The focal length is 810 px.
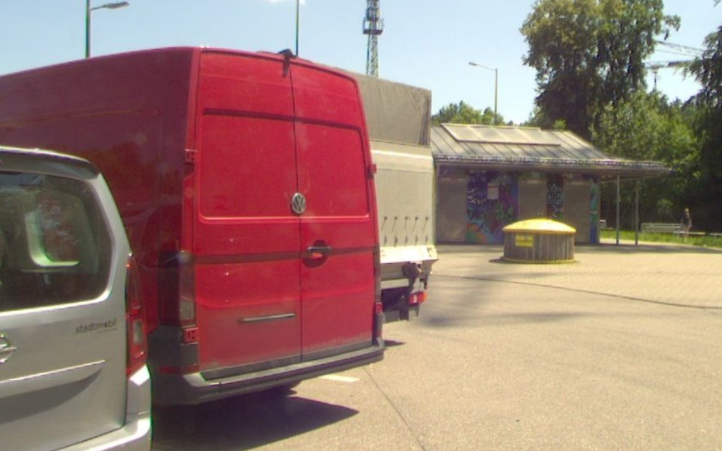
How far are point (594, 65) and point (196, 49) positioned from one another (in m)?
60.8

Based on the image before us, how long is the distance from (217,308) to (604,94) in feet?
199

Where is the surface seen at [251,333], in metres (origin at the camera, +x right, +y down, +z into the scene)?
(-0.69, 0.66, 5.28)

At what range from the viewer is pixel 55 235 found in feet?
12.4

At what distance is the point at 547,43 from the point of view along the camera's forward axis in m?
61.0

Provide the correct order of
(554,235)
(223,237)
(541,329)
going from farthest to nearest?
(554,235)
(541,329)
(223,237)

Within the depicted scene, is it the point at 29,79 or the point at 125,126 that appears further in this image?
the point at 29,79

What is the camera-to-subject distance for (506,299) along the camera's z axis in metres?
13.9

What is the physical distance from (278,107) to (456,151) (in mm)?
23380

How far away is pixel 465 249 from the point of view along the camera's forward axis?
2555cm

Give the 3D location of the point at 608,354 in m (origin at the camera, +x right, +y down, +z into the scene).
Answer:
(2.66, 1.33, 8.56)

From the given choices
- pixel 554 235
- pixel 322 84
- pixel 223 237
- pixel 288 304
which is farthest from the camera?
pixel 554 235

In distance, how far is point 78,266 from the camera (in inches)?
161

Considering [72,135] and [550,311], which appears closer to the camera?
[72,135]

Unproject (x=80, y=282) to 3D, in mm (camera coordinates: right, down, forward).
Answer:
(-1276, 250, 3865)

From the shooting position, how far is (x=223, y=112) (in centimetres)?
522

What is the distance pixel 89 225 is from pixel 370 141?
2.67 metres

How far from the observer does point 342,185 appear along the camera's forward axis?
5.95 meters

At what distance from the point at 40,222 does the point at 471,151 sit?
24.9 metres

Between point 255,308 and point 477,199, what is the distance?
80.3 ft

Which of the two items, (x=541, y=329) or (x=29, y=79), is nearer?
(x=29, y=79)

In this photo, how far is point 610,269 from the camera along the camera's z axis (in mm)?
19009

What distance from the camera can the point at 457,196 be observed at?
2902cm
